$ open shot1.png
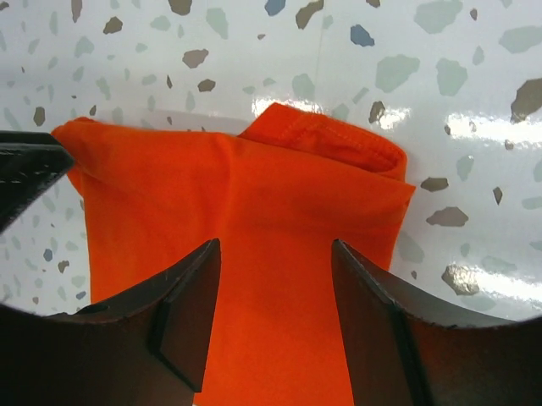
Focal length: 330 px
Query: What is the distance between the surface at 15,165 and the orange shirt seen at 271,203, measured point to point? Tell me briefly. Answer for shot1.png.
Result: roughly 127 mm
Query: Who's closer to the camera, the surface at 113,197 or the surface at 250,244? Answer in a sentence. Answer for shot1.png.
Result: The nearer one is the surface at 250,244.
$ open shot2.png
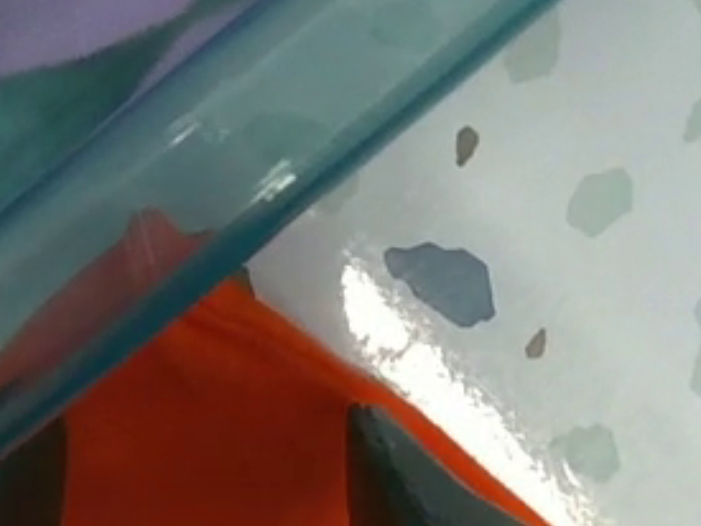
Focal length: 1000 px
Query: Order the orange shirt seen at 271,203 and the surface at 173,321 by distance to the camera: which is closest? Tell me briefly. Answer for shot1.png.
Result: Closer: the surface at 173,321
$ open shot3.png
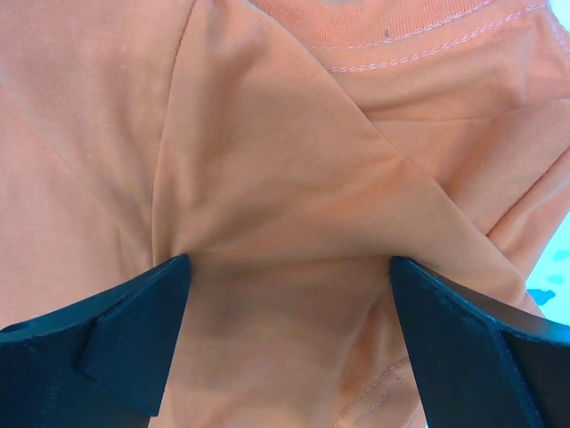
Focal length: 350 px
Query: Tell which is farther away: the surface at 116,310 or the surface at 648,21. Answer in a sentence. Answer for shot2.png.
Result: The surface at 648,21 is farther.
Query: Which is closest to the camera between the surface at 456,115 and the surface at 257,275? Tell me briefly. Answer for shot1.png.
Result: Closer: the surface at 456,115
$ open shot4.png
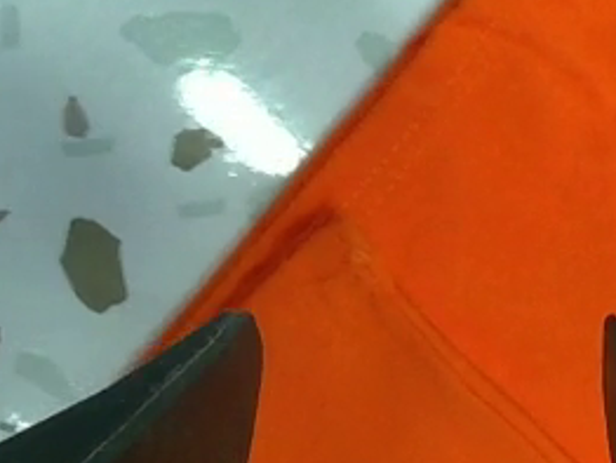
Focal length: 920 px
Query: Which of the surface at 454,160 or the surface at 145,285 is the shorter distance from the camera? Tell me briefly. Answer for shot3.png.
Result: the surface at 145,285
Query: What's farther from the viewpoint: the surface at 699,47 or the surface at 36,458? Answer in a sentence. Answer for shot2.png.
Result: The surface at 699,47, it's more distant.
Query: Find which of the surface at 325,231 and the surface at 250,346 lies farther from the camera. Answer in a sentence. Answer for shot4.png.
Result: The surface at 325,231 is the more distant one.
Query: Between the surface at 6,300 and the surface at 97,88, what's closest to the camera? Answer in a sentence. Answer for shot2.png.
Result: The surface at 6,300 is closest.
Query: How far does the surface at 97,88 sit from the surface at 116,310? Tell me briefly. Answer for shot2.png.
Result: Looks like 81 mm.
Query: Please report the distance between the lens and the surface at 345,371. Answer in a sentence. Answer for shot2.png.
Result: Its depth is about 158 mm.
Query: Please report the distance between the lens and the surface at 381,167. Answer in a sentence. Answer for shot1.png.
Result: The camera is 188 mm from the surface at 381,167.
